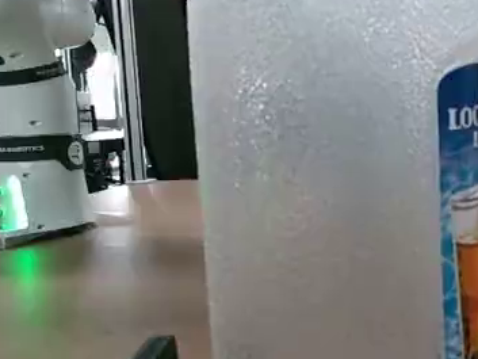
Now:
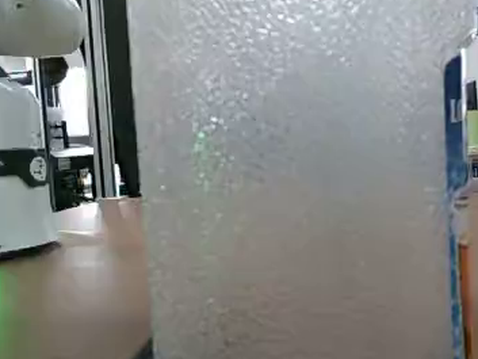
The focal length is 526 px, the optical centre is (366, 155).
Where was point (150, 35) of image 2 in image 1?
[211, 53]
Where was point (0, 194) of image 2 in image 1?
[42, 177]
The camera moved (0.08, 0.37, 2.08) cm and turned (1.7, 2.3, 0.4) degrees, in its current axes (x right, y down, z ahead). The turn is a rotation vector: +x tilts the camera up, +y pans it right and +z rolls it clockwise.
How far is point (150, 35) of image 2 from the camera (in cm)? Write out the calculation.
Match in image 1: (211, 53)
Lens distortion: small
Corrected for the turn = (211, 53) rotated by (-1.7, -2.3, -0.4) degrees = (188, 69)
Shift in x = 188 - 150 = 38 px
Pixels from centre = 188 - 366 = -178 px
Depth = (focal length * move right - pixels from centre * move ahead) / shift = (526 * 0.08 - (-178) * 2.08) / 38 = (42.08 - (-370.24)) / 38 = 412.32 / 38 = 10.9 cm
